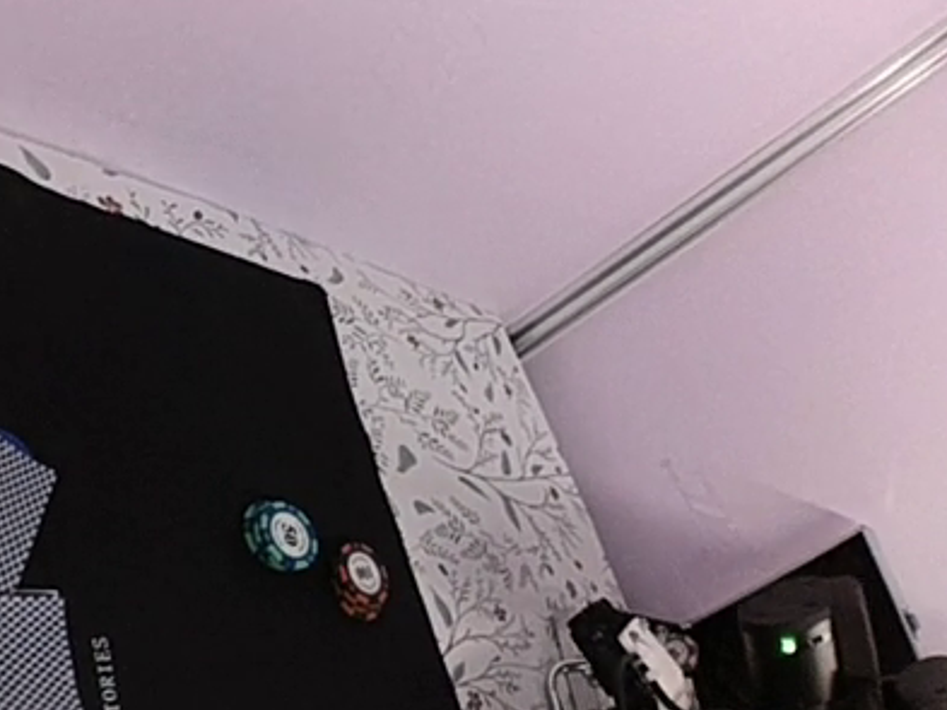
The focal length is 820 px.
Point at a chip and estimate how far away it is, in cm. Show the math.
Pixel: (360, 578)
Edges: (361, 545), (361, 619)
Size in pixels = 619 - 545 = 74 px
Actual size: about 4.4 cm
Distance = focal length * actual size / size in pixels = 820 * 4.4 / 74 = 48.8 cm
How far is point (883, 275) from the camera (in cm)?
68.9
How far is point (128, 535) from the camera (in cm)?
37.7
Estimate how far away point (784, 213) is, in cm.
76.4
